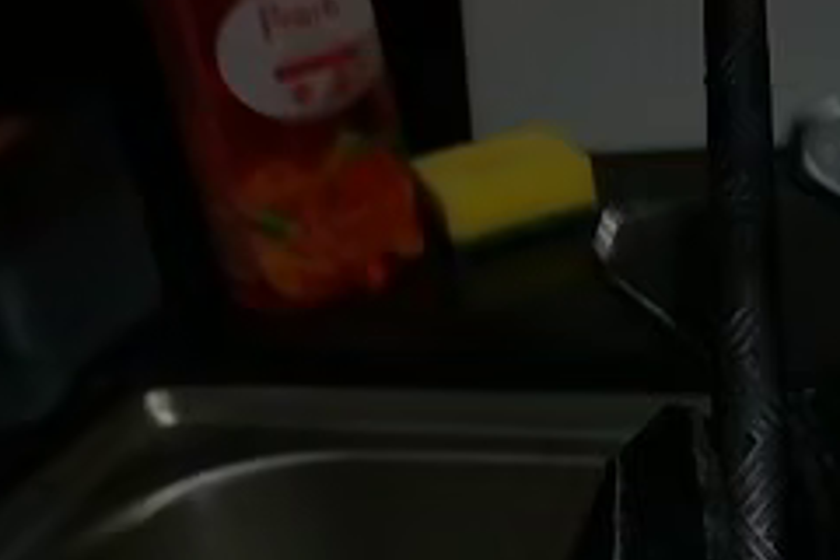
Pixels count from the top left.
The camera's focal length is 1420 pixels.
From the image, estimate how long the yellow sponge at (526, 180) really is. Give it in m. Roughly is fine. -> 0.07 m
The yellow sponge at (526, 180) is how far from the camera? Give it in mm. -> 653 mm
